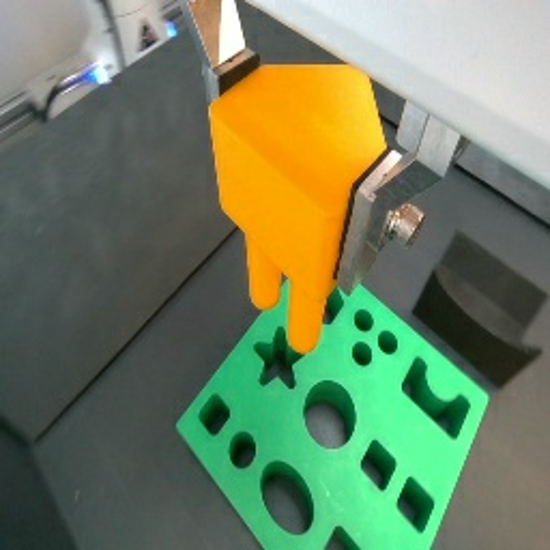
The green board at (370, 462) and point (372, 284) sit about 7.0 inches from each other.
Point (162, 312) is farther from the camera than the green board at (370, 462) by 3.5 inches.
Point (155, 387) lies at roughly 16.1 inches from the camera.
From point (172, 490) to point (258, 175) it is 12.7 inches.
Point (261, 282) has a depth from the camera of 7.4 inches.
